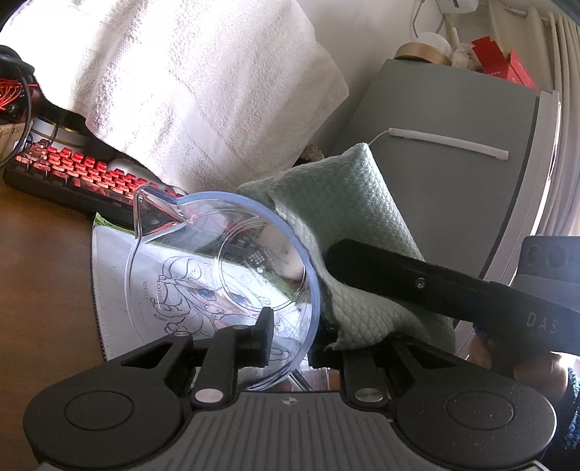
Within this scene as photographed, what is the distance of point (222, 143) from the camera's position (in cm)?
43.7

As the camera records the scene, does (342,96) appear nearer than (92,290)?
No

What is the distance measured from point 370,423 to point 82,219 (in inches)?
10.24

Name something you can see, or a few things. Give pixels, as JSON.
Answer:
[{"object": "clear measuring jug", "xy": [221, 276]}]

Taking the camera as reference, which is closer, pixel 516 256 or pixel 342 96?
pixel 516 256

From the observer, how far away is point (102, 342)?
96 mm

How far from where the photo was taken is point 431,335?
99 millimetres

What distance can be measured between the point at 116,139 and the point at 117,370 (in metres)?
0.328

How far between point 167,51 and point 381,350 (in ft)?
1.312

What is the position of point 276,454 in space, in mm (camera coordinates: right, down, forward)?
(-2, 39, 36)

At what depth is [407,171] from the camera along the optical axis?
54.9 centimetres

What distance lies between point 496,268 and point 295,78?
20.09 inches

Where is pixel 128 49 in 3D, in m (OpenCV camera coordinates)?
(-0.198, -0.234, 0.229)

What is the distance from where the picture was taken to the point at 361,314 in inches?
3.48

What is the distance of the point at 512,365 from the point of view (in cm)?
10.3

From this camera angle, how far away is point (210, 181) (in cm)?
46.0

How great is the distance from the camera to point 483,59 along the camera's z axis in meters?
0.490

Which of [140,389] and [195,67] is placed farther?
[195,67]
